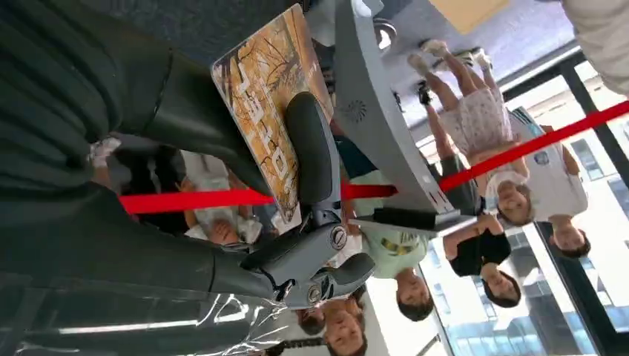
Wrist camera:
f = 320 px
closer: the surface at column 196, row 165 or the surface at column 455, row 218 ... the surface at column 455, row 218
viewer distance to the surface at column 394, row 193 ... 1.2 m
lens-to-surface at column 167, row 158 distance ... 2.2 m
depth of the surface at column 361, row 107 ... 1.3 m
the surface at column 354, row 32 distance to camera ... 1.3 m
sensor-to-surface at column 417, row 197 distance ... 1.1 m
